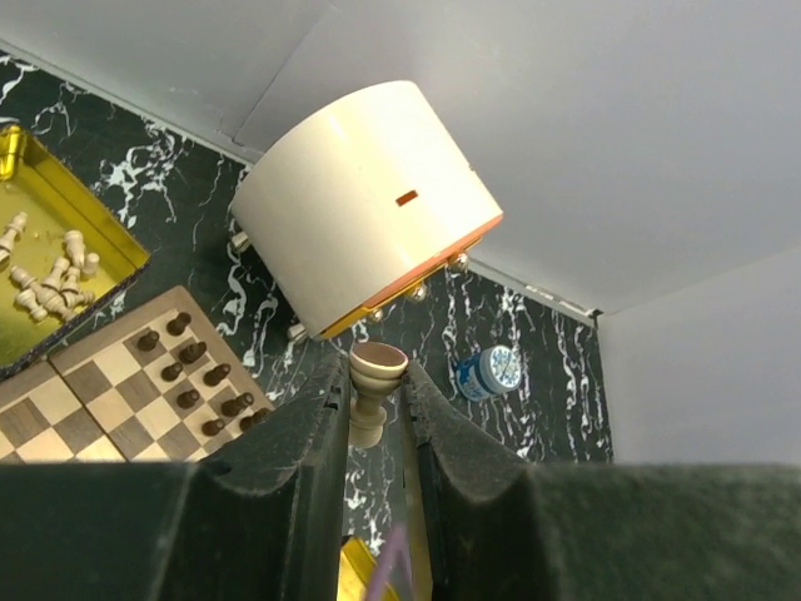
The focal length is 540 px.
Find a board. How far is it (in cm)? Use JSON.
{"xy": [109, 372], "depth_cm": 48.4}
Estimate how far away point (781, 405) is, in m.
0.786
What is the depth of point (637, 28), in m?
0.536
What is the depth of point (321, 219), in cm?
48.8
